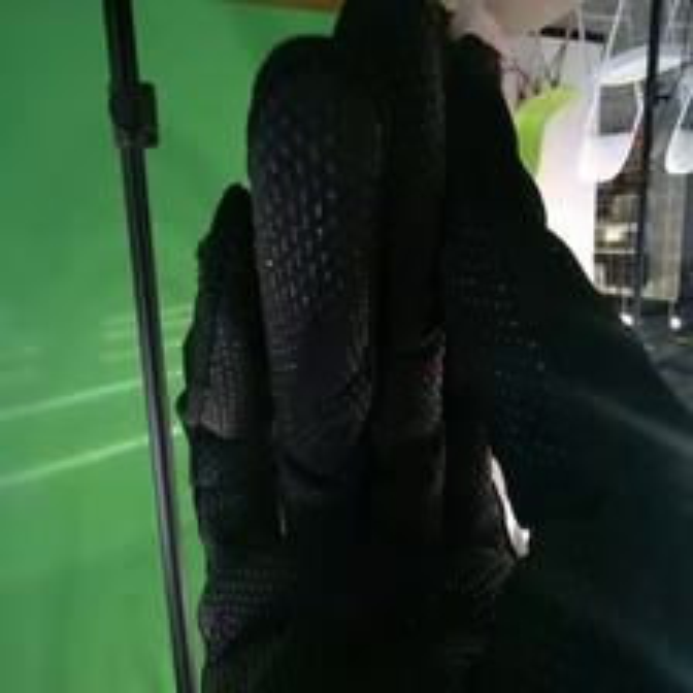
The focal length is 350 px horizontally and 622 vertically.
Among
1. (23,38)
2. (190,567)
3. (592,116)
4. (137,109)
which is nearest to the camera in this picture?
(137,109)

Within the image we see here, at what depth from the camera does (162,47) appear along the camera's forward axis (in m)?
0.993

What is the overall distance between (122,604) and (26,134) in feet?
2.690

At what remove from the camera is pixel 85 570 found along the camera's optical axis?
1072 mm

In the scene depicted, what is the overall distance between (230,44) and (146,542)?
3.036 feet

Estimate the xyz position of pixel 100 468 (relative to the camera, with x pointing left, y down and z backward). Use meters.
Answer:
(0.759, 0.213, -1.056)

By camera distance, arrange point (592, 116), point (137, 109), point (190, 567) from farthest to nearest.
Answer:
point (592, 116) > point (190, 567) > point (137, 109)

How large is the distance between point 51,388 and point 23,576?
0.329m

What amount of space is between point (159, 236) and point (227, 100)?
0.309 metres

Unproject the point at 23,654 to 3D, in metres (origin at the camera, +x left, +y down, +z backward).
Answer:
(0.970, 0.518, -1.036)

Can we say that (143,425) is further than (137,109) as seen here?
Yes

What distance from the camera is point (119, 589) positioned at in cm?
111.5

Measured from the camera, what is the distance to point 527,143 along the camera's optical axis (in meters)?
2.484

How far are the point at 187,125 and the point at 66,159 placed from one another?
31.3 cm

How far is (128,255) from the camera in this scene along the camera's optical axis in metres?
1.019

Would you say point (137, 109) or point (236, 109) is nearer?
point (137, 109)

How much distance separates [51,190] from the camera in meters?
0.939

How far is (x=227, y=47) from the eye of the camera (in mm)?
1048

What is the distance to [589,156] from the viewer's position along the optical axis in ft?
7.877

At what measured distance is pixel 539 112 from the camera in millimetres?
2419

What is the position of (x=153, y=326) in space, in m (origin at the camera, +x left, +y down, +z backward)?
(0.188, -0.010, -0.332)

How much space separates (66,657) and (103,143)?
2.928ft

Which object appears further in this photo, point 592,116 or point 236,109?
point 592,116
